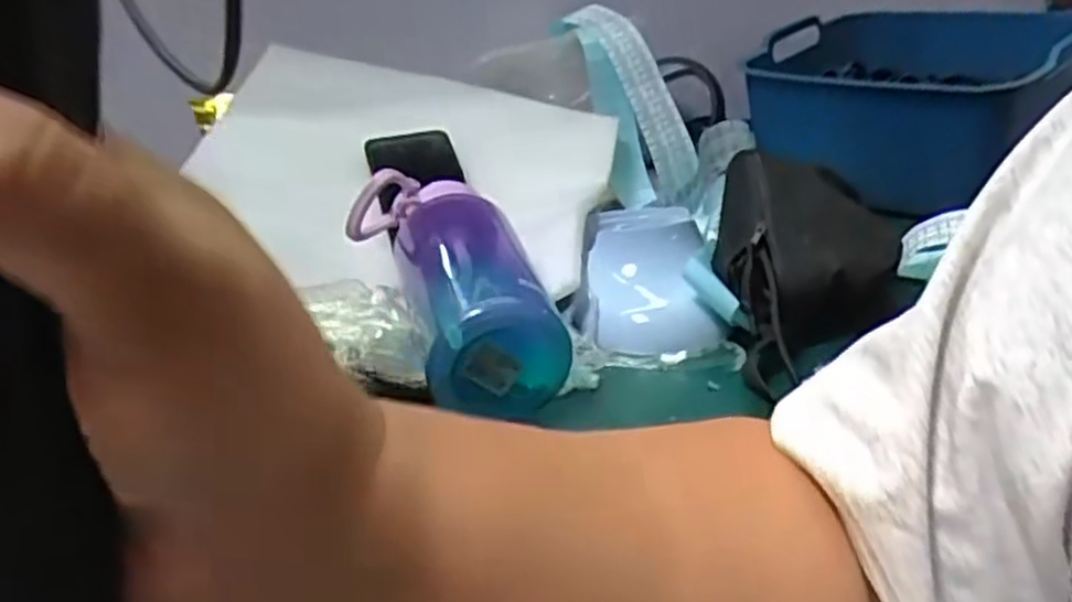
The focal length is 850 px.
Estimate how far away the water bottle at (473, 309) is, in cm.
56.2
